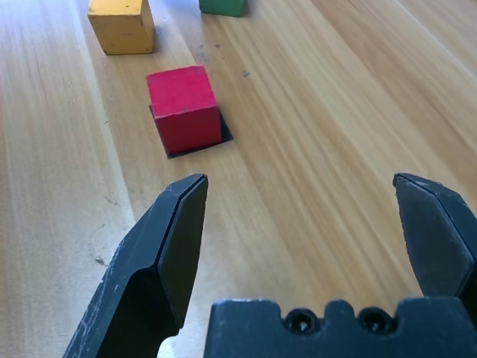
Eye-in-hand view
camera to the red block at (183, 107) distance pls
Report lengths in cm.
21.0 centimetres
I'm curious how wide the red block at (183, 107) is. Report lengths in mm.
40 millimetres
